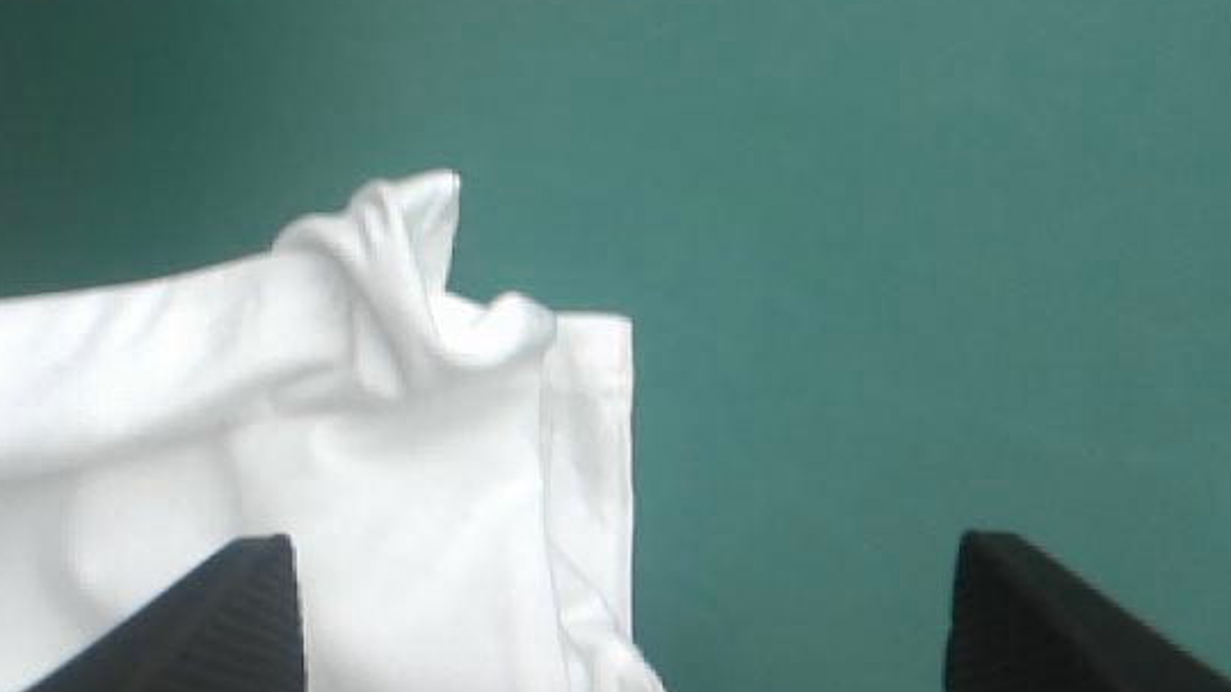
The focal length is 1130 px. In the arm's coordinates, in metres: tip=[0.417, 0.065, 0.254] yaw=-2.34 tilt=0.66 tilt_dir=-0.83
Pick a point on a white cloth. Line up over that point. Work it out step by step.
White cloth: at (83, 439)
Going straight down, the gripper lands at: (571, 641)
Error right in the image ≈ -0.112 m
Error up in the image ≈ 0.041 m
Image right, in the arm's axes = (cos(yaw), sin(yaw)) = (cos(-2.34), sin(-2.34)) = (-0.696, -0.718)
Image up, in the arm's axes = (-sin(yaw), cos(yaw)) = (0.718, -0.696)
Move = error right × image right + error up × image up = -0.112 × (-0.696, -0.718) + 0.041 × (0.718, -0.696) = (0.107, 0.052) m
New position = tip + move = (0.417, 0.065) + (0.107, 0.052) = (0.524, 0.117) m
Distance to move = √(0.107² + 0.052²) = 0.119 m
Lined up before moving (within 0.02 m)? 0.119 ≥ 0.02, so no
